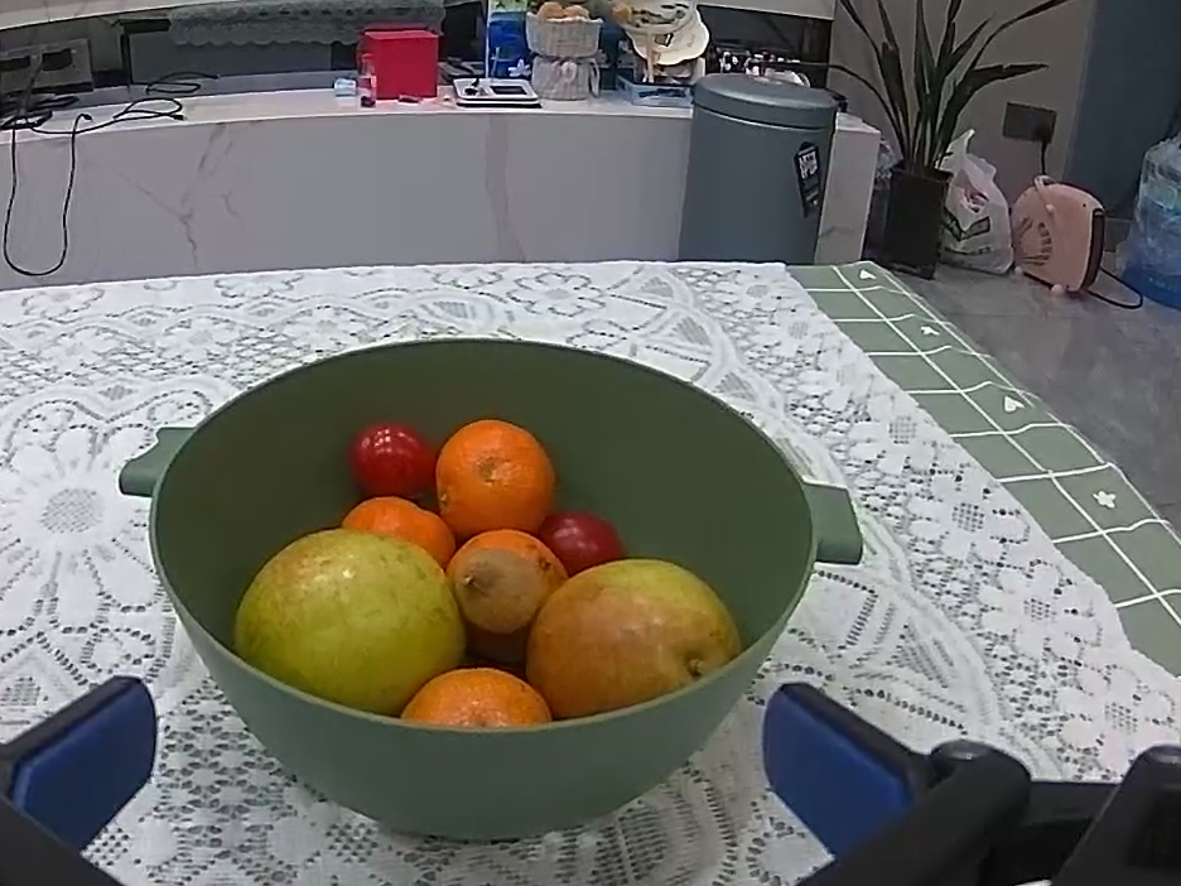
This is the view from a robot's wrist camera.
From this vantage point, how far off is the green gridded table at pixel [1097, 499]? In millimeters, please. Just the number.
410

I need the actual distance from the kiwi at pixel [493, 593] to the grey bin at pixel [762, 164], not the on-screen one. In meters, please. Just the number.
1.338

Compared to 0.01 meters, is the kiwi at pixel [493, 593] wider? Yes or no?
Yes

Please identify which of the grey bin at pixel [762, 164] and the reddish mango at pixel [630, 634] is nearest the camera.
reddish mango

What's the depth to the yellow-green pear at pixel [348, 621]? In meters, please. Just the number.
0.264

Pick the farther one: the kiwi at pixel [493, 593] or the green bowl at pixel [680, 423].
green bowl

